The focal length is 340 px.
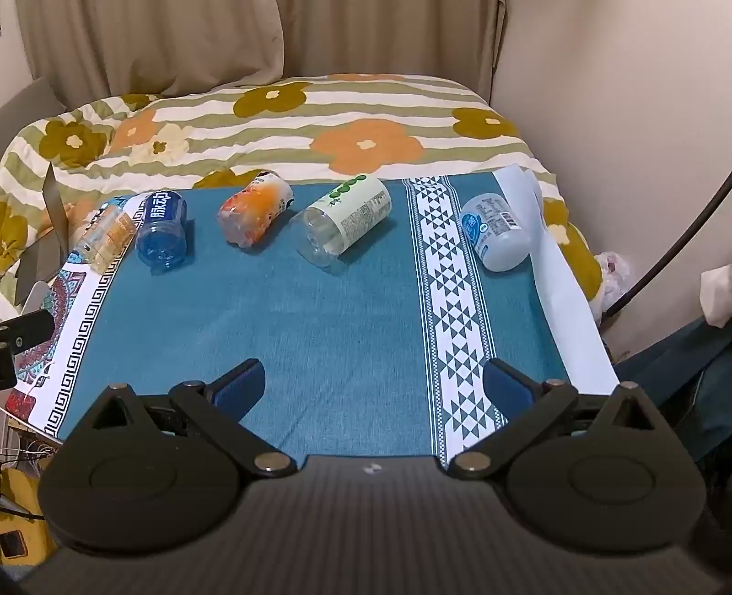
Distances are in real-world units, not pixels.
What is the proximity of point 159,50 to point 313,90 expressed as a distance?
834 millimetres

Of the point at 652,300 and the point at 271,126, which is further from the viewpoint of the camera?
the point at 271,126

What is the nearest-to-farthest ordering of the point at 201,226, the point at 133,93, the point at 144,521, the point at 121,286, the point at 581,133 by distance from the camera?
the point at 144,521, the point at 121,286, the point at 201,226, the point at 581,133, the point at 133,93

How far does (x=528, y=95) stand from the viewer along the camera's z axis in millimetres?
971

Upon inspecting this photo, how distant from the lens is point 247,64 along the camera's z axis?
111.7 cm

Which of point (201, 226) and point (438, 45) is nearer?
point (201, 226)

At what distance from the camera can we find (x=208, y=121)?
956 millimetres

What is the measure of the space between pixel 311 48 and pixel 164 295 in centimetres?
128.1

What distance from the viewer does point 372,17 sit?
1.055 m

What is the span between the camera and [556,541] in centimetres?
3.5

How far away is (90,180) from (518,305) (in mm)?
1245

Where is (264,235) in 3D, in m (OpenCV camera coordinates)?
(-0.130, -0.061, 0.400)

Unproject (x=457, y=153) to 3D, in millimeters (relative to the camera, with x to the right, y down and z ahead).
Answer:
(223, -339, 808)

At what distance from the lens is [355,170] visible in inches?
30.95

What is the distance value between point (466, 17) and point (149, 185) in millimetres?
1327

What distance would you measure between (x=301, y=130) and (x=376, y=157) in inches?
10.14

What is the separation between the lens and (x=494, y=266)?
35.2 centimetres

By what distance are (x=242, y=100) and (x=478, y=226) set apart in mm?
1039

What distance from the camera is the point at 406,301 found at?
34.9 centimetres

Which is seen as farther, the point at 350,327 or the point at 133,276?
the point at 133,276

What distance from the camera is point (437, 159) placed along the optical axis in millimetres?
797

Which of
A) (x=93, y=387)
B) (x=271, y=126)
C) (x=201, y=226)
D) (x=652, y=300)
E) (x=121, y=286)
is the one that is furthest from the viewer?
(x=271, y=126)

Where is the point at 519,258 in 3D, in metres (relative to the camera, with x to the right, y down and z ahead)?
(0.162, -0.030, 0.345)
